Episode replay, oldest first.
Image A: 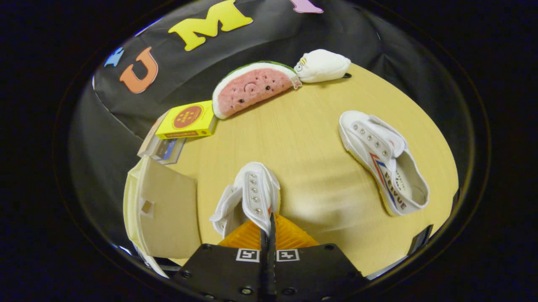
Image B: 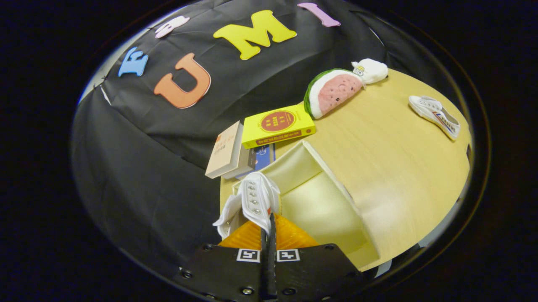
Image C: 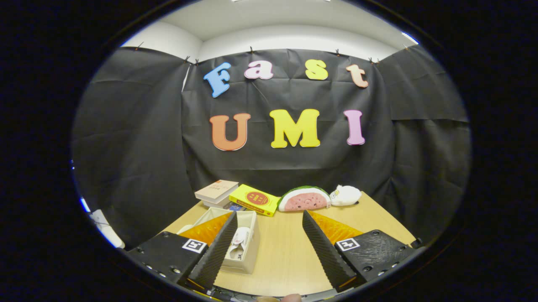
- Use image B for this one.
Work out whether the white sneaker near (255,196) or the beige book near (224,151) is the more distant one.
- the beige book
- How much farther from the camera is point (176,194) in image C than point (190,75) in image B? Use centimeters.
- 36.8 cm
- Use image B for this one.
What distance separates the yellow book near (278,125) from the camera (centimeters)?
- 47.2 cm
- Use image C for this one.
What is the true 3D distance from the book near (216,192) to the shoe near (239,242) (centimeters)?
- 40.4 cm
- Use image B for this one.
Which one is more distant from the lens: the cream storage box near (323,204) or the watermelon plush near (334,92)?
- the watermelon plush
